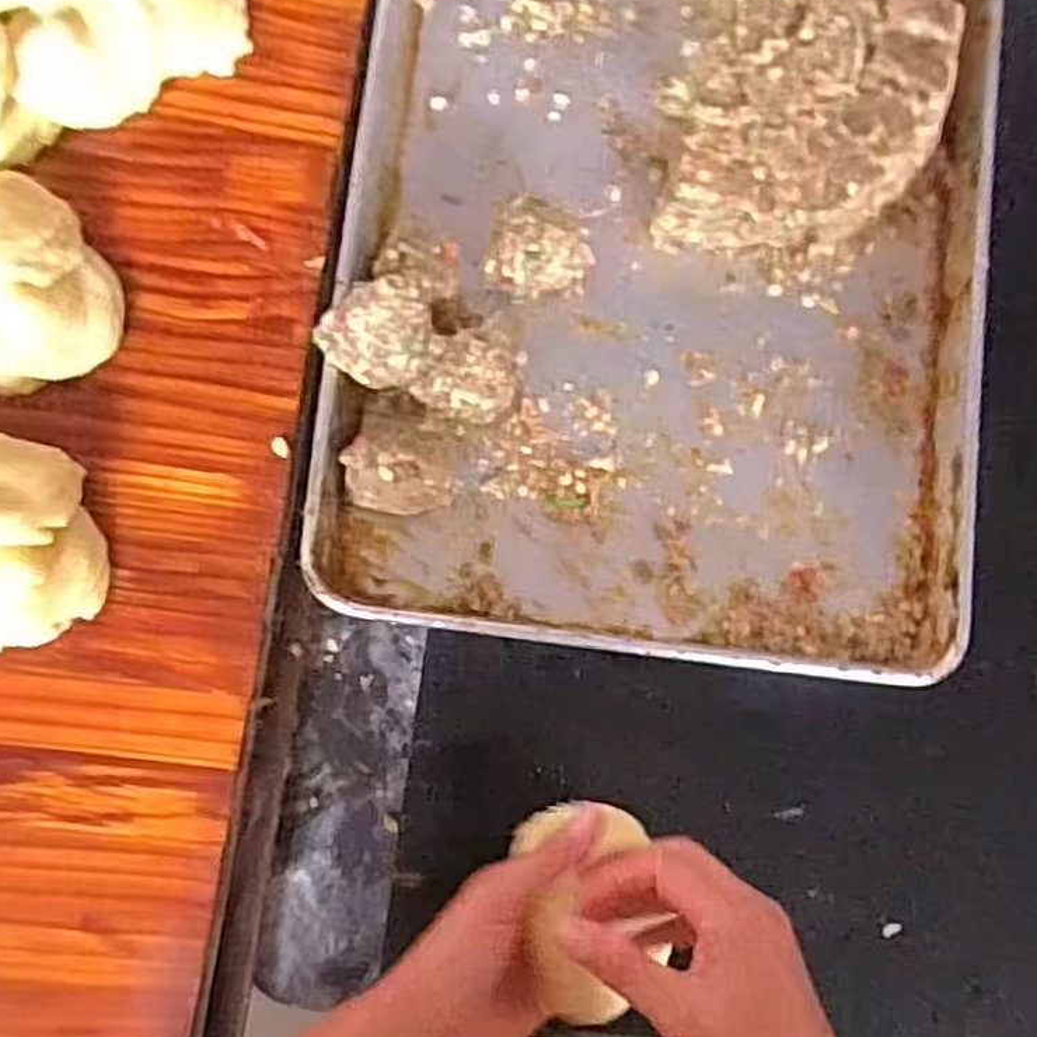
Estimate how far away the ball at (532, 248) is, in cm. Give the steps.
Opposite edges: (482, 263), (595, 263)
Actual span: about 7.1 cm
Span in the image = 595 - 482 = 113 px
Focal length: about 930 px
Distance = focal length * actual span / span in the image = 930 * 7.1 / 113 = 58.4 cm
